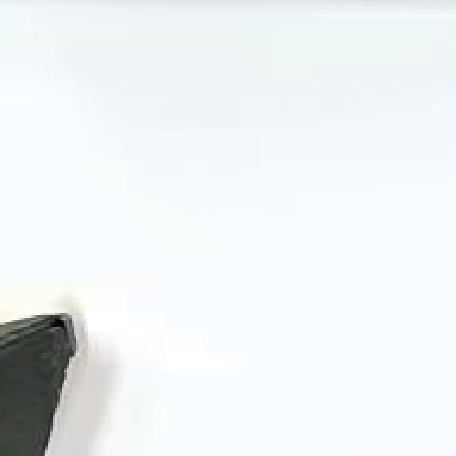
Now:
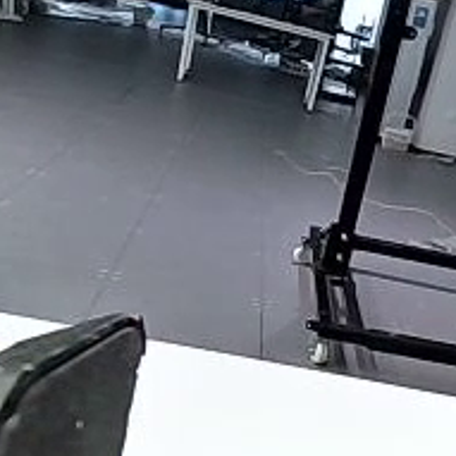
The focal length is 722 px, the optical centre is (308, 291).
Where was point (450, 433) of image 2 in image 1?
[238, 17]
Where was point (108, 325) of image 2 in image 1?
on the gripper
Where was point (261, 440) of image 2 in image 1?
[15, 48]
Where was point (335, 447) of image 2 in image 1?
[95, 44]
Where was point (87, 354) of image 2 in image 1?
on the gripper
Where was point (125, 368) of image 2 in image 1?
on the gripper
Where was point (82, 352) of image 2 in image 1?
on the gripper
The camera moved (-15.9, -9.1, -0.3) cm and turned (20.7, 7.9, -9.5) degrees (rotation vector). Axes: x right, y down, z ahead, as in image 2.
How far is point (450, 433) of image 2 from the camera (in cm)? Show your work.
In image 1: (238, 17)
Lens distortion: small
Corrected for the turn = (238, 17) rotated by (-20.7, -7.9, 9.5) degrees = (167, 271)
Parallax in x = 167 − 450 = -283 px
Pixels from centre = 167 − 308 = -141 px
Depth = (focal length × move right − pixels from centre × move ahead) / parallax = (722 × (-15.9) − (-141) × (-0.3)) / (-283) = (-11479.8 − 42.3) / (-283) = -11522.1 / (-283) = 40.7 cm
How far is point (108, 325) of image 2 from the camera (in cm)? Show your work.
In image 1: it moves with the camera, so can't triangulate
Estimated depth ≈ 9.1 cm
